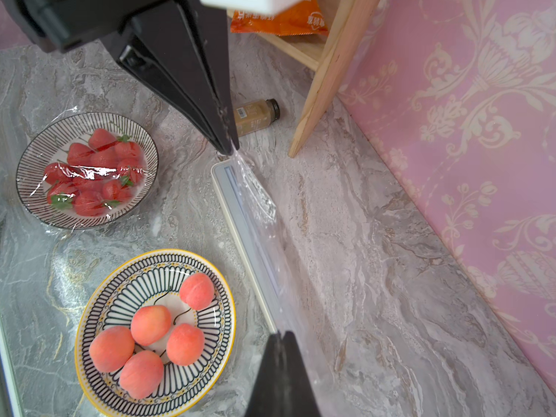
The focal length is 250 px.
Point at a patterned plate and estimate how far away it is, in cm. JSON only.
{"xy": [145, 282], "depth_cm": 38.9}
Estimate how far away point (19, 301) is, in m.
0.361
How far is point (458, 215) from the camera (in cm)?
47.7
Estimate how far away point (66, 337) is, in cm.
35.6
